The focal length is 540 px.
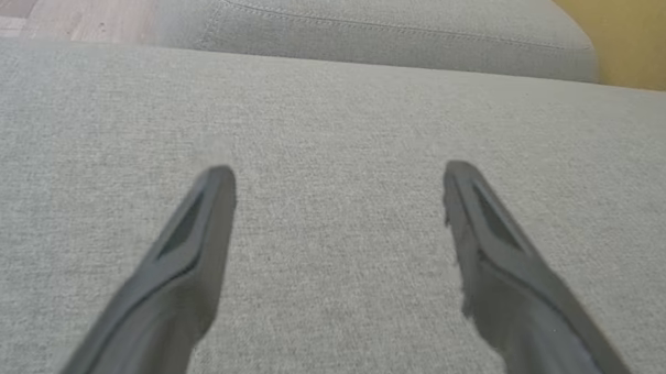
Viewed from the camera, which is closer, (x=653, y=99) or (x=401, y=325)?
(x=401, y=325)

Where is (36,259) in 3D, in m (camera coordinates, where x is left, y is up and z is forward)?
(0.109, -0.026, 0.201)

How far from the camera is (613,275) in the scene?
26.0 cm

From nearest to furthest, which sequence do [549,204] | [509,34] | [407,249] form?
[407,249]
[549,204]
[509,34]

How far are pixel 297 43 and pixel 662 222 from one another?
386 mm

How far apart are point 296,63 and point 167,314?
13.67 inches

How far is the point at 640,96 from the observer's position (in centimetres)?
49.6

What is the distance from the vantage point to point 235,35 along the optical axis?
554 millimetres

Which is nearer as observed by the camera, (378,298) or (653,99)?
(378,298)

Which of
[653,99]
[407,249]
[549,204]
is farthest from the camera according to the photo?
[653,99]

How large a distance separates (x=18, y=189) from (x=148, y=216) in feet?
0.183

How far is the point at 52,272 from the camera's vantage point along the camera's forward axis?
0.198 meters

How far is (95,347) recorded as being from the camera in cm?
7.0

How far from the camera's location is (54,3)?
1.152 metres

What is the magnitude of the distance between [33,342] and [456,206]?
15.0 cm

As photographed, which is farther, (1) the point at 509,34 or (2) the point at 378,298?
(1) the point at 509,34

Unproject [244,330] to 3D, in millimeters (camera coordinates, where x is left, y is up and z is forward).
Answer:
(31, -51, 197)

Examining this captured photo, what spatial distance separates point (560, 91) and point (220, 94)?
29.4cm

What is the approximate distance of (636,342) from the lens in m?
0.231

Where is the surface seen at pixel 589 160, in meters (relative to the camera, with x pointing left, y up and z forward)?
(-0.165, 0.018, 0.344)

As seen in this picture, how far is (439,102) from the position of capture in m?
0.374

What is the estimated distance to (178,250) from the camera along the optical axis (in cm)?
8.6

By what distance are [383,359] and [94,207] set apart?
0.132 metres
